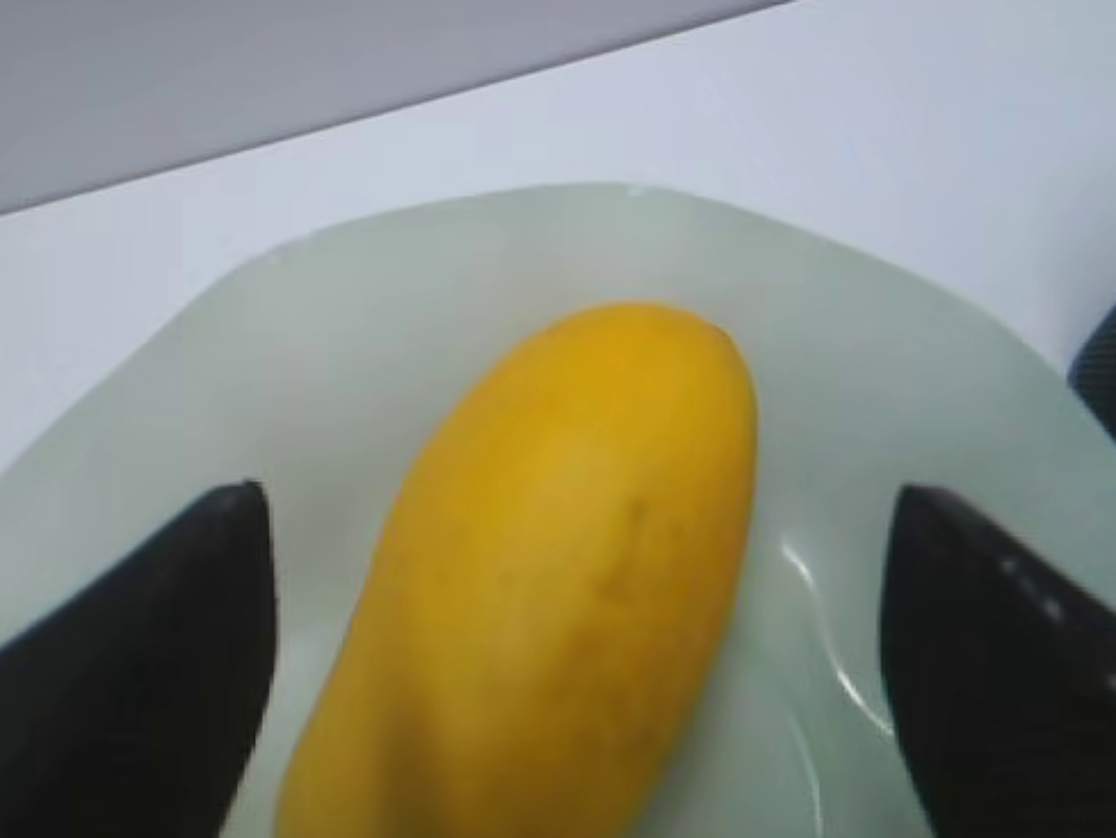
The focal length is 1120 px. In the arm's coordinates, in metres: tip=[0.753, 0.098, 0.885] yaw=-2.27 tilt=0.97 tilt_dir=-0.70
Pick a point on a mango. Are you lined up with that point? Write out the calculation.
Mango: at (505, 706)
Where the gripper would land if lowered vertically: (561, 726)
Error right in the picture ≈ -0.008 m
Error up in the picture ≈ 0.002 m
Picture right, in the arm's axes = (cos(yaw), sin(yaw)) = (cos(-2.27), sin(-2.27)) = (-0.644, -0.765)
Picture up, in the arm's axes = (-sin(yaw), cos(yaw)) = (0.765, -0.644)
Move = error right * picture right + error up * picture up = -0.008 * (-0.644, -0.765) + 0.002 * (0.765, -0.644) = (0.007, 0.005) m
Goal = tip + move = (0.753, 0.098) + (0.007, 0.005) = (0.760, 0.103) m
Length of the move = sqrt(0.007^2 + 0.005^2) = 0.009 m
Lined up (within 0.02 m)? 0.009 < 0.02, so yes
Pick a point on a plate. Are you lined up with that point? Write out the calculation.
Plate: at (316, 364)
Where the gripper would land if lowered vertically: (561, 726)
Error right in the picture ≈ -0.048 m
Error up in the picture ≈ 0.068 m
Picture right, in the arm's axes = (cos(yaw), sin(yaw)) = (cos(-2.27), sin(-2.27)) = (-0.644, -0.765)
Picture up, in the arm's axes = (-sin(yaw), cos(yaw)) = (0.765, -0.644)
Move = error right * picture right + error up * picture up = -0.048 * (-0.644, -0.765) + 0.068 * (0.765, -0.644) = (0.083, -0.007) m
Goal = tip + move = (0.753, 0.098) + (0.083, -0.007) = (0.836, 0.091) m
Length of the move = sqrt(0.083^2 + (-0.007)^2) = 0.083 m
Lined up (within 0.02 m)? 0.083 >= 0.02, so no
